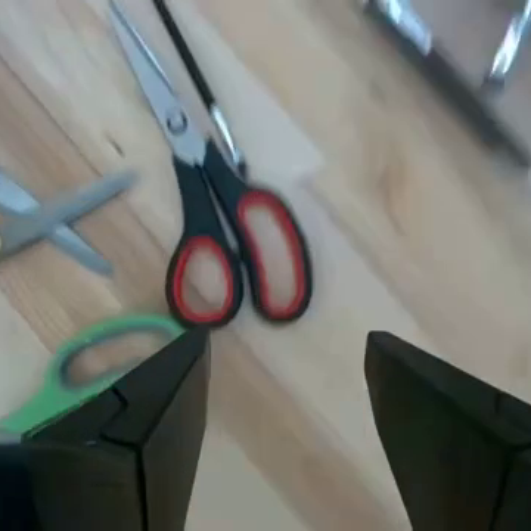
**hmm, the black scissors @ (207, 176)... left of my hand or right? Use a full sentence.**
To line up with the black scissors @ (207, 176), the gripper must shift left.

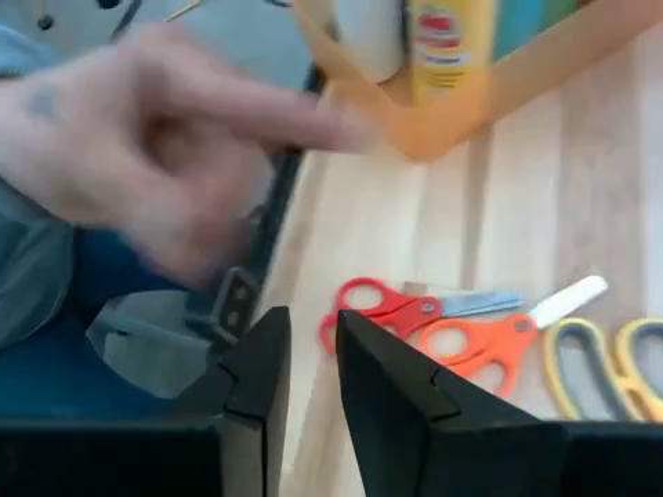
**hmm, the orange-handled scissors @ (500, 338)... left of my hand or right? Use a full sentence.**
To line up with the orange-handled scissors @ (500, 338), the gripper must shift right.

